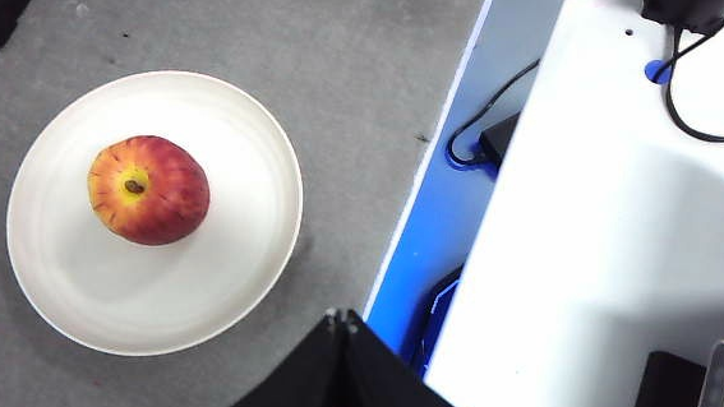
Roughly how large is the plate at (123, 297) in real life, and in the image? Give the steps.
True span ~ 20.0 cm
Opposite edges: (18, 280), (290, 145)
Span in pixels = sqrt((290 - 18)**2 + (280 - 145)**2) = 304 px
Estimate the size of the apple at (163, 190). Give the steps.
True span ~ 7.4 cm
Opposite edges: (88, 190), (208, 190)
Span in pixels = 208 - 88 = 120 px
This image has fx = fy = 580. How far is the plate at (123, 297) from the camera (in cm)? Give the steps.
Depth = focal length * true span / span in pixels = 580 * 20.0 / 304 = 38.2 cm
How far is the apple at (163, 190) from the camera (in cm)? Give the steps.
Depth = focal length * true span / span in pixels = 580 * 7.4 / 120 = 35.8 cm
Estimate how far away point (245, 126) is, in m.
0.416
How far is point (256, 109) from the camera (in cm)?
41.2
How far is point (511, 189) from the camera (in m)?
0.403
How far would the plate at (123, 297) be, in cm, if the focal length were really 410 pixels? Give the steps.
Depth = focal length * true span / span in pixels = 410 * 20.0 / 304 = 27.0 cm
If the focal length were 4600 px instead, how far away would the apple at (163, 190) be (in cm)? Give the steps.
Depth = focal length * true span / span in pixels = 4600 * 7.4 / 120 = 283.7 cm
